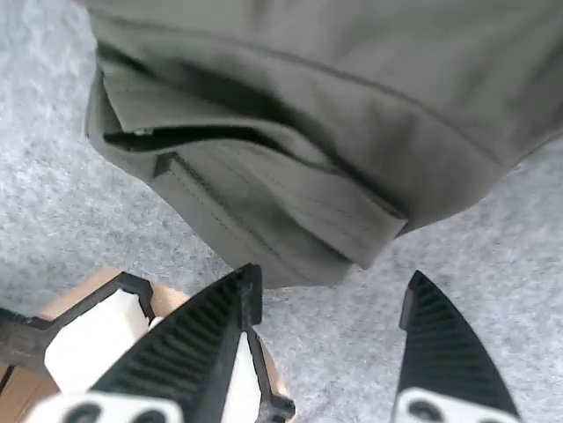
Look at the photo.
Question: depth from camera for the spot at pixel x=430, y=33
(A) 0.12 m (B) 0.21 m
Answer: (A)

Question: Between the spot at pixel x=68, y=206 and the spot at pixel x=373, y=155, how far is it?
(A) 0.13 m (B) 0.27 m (C) 0.06 m
Answer: (A)

Question: I need to know if the spot at pixel x=504, y=102 is closer than 0.08 m to the camera.
(A) Yes (B) No
Answer: (B)

Question: State how much farther from the camera the spot at pixel x=68, y=206 is than the spot at pixel x=343, y=131.
(A) 0.27 m (B) 0.03 m (C) 0.13 m (D) 0.06 m
Answer: (B)

Question: How far is the spot at pixel x=498, y=118 from where the picture was taken?
(A) 0.13 m (B) 0.54 m (C) 0.26 m (D) 0.06 m
Answer: (A)

Question: What's the range from the camera to the spot at pixel x=57, y=111?
(A) 0.02 m (B) 0.04 m (C) 0.07 m (D) 0.15 m
Answer: (D)

Question: Distance of the spot at pixel x=373, y=155 from the lens?
(A) 0.07 m (B) 0.14 m (C) 0.28 m
Answer: (B)

Question: I'd like to know the distance between the spot at pixel x=430, y=33 and the spot at pixel x=504, y=102.
(A) 0.06 m (B) 0.03 m
Answer: (B)

